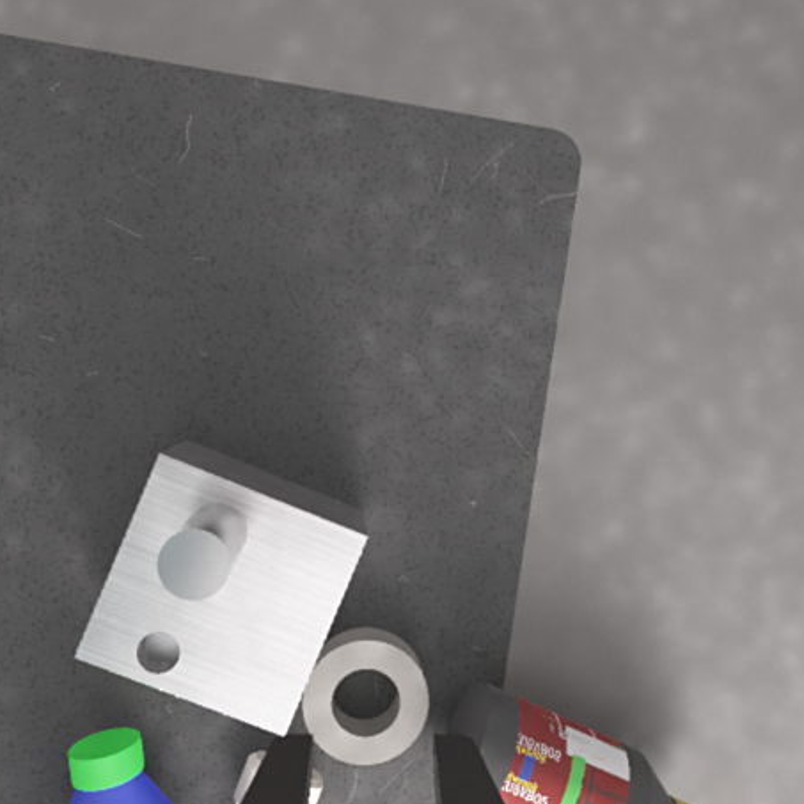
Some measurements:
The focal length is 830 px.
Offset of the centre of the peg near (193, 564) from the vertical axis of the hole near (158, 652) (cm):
5.4 cm
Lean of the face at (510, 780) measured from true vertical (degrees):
84°
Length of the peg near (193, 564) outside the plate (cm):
5.4 cm
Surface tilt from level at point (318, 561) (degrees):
0°
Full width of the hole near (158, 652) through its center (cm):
1.7 cm
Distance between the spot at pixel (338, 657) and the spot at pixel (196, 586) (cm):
12.2 cm
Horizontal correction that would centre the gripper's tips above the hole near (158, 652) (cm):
10.1 cm
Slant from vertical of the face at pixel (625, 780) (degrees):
43°
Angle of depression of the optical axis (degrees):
85°
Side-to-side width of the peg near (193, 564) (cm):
2.4 cm
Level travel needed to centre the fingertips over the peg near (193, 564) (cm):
5.6 cm
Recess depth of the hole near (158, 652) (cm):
1.4 cm
